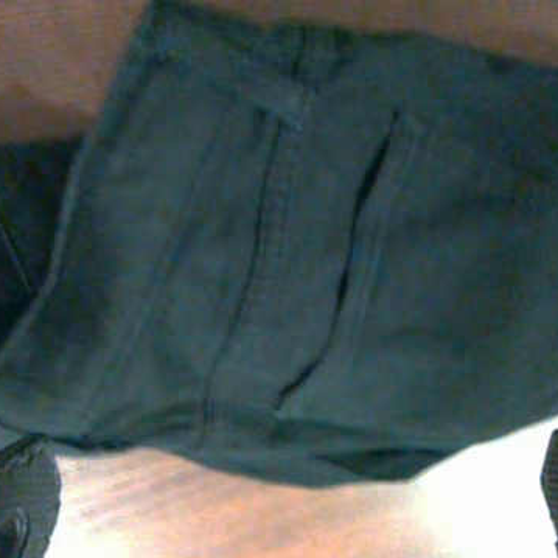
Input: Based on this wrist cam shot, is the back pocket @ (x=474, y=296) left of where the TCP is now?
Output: No
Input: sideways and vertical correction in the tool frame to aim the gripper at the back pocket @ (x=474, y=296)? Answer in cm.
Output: right 10, down 6
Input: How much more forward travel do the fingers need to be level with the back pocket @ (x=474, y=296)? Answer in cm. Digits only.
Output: 18
